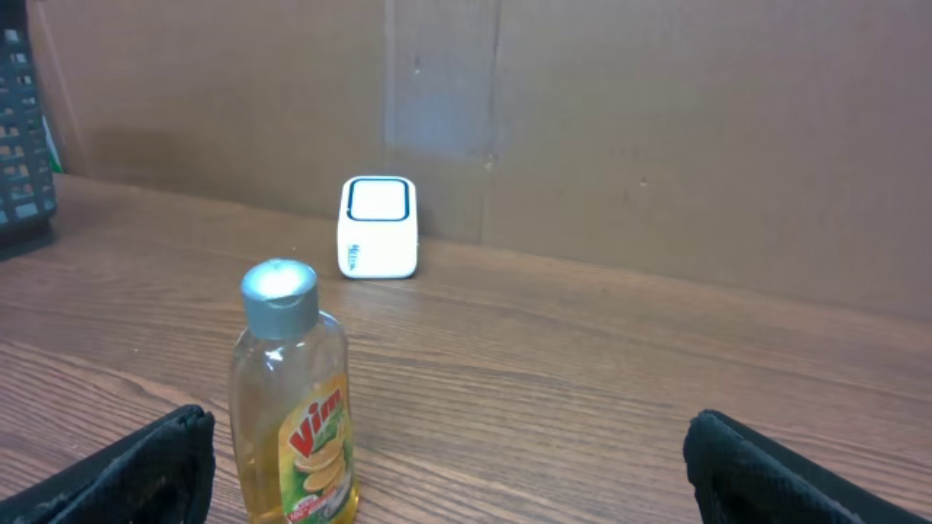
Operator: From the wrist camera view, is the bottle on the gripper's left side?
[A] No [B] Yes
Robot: B
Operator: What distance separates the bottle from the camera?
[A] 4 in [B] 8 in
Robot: B
